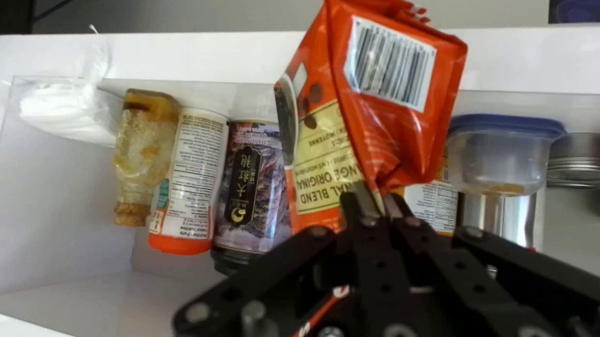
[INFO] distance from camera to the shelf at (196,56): 27.5 cm
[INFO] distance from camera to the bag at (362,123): 14.9 cm
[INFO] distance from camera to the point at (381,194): 15.3 cm
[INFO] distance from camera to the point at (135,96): 31.5 cm
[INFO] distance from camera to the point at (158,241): 33.6 cm
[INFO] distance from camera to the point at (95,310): 33.0 cm
